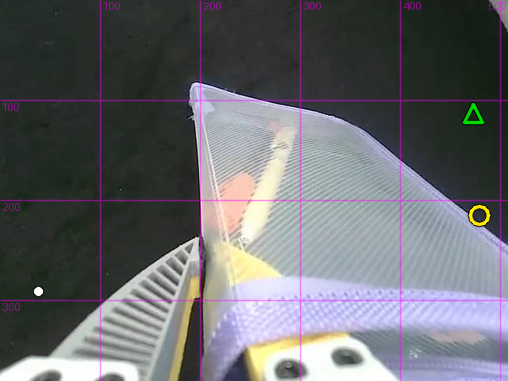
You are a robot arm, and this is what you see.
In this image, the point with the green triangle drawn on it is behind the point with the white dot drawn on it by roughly 84 mm.
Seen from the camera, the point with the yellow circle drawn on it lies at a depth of 308 mm.
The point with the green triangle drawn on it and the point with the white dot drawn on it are 359 mm apart.
